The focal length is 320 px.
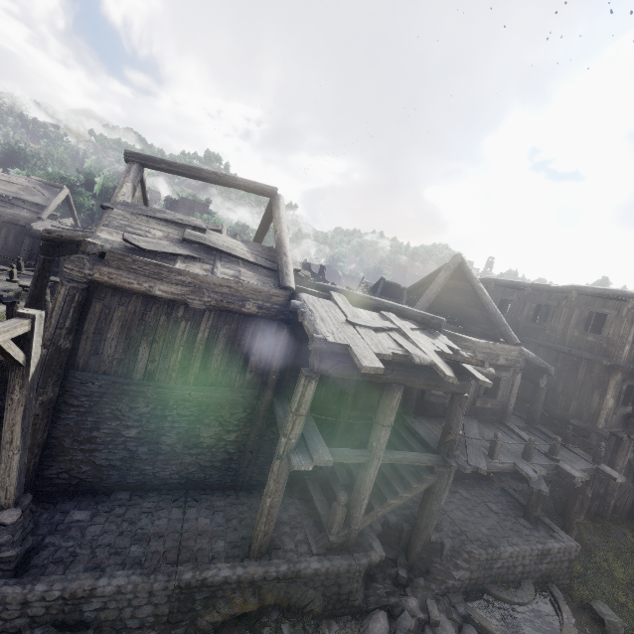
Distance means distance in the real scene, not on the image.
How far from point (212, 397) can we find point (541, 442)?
12336 mm

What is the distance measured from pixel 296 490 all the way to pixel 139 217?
29.5ft

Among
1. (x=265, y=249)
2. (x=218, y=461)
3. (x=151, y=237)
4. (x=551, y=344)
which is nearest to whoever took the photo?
(x=151, y=237)

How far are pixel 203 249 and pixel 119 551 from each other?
7026mm

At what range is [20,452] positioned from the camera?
18.2ft

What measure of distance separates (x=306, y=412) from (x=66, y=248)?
1040cm

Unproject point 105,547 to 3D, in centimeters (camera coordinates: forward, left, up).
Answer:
(668, 444, -484)

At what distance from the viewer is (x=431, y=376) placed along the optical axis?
7.90 metres

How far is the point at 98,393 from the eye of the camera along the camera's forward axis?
749cm

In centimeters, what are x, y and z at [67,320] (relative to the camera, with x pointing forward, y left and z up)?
(679, 534, -7)

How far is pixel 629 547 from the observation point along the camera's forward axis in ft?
42.9

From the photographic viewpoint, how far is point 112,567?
248 inches

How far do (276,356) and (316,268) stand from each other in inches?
1753

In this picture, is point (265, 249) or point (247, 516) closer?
point (247, 516)

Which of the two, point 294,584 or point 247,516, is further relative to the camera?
point 247,516

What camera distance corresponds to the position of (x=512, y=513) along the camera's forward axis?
36.6 ft

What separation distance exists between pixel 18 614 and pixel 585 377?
62.5 feet

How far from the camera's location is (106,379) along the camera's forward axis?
7.45 metres

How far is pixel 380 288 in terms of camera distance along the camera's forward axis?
15.0 m

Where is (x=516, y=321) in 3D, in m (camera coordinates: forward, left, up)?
(17.21, -10.77, -0.24)

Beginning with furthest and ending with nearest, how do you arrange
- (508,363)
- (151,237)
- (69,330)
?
(508,363)
(151,237)
(69,330)

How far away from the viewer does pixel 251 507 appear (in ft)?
28.5

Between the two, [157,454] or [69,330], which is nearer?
[69,330]
